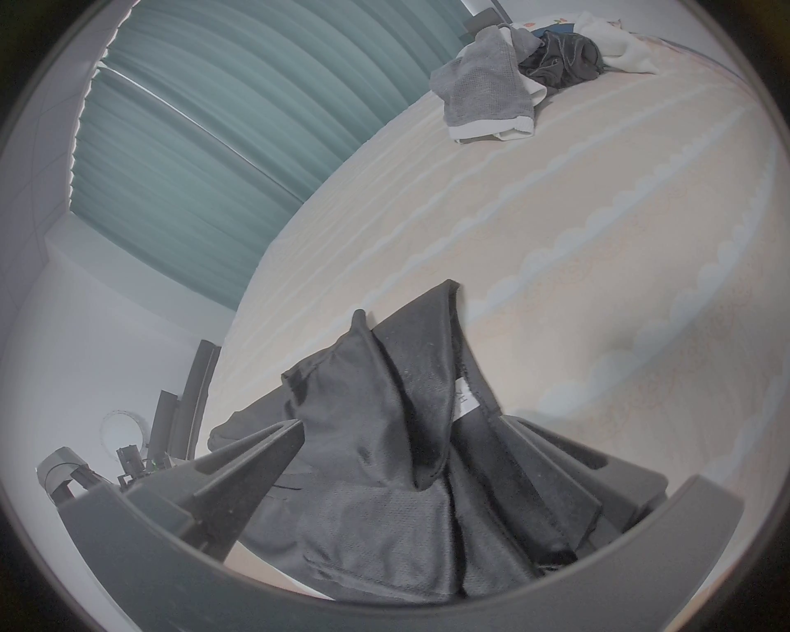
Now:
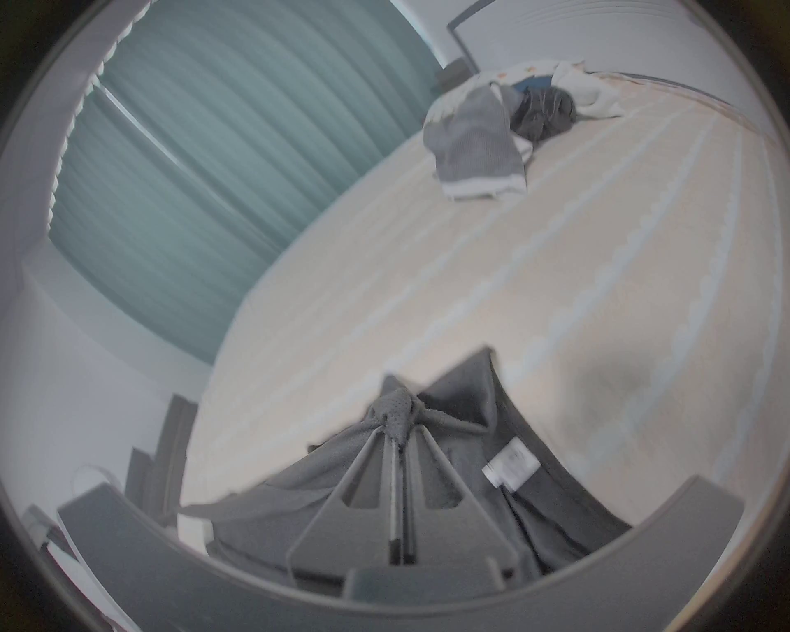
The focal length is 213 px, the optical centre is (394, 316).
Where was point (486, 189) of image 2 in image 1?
[490, 131]
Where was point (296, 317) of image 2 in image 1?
[305, 260]
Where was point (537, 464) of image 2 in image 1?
[477, 409]
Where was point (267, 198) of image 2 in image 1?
[289, 149]
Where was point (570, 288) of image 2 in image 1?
[555, 227]
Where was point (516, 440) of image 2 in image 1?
[461, 381]
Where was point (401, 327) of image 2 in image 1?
[384, 264]
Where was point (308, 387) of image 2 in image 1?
[304, 322]
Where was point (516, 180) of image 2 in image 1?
[523, 121]
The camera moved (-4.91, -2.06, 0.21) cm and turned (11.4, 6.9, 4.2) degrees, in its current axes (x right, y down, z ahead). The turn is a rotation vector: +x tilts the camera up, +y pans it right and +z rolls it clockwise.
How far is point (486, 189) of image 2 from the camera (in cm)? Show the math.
Match in image 1: (490, 131)
Lens distortion: too large to triangulate
Depth by eye: about 25.2 cm
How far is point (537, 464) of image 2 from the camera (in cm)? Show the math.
Match in image 1: (477, 409)
Lens distortion: too large to triangulate
Depth by eye: about 9.8 cm
